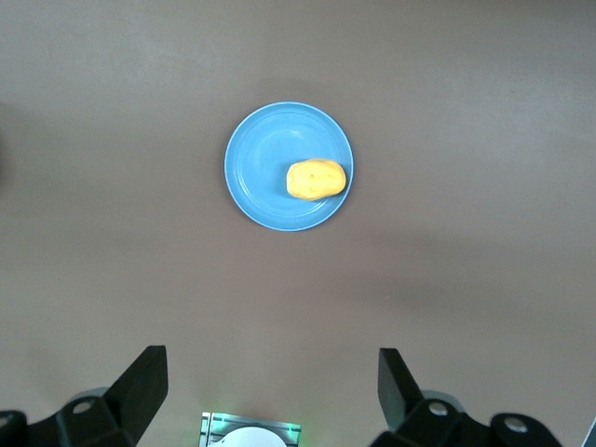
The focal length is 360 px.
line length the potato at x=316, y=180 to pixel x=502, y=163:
313 mm
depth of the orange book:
orange book not visible
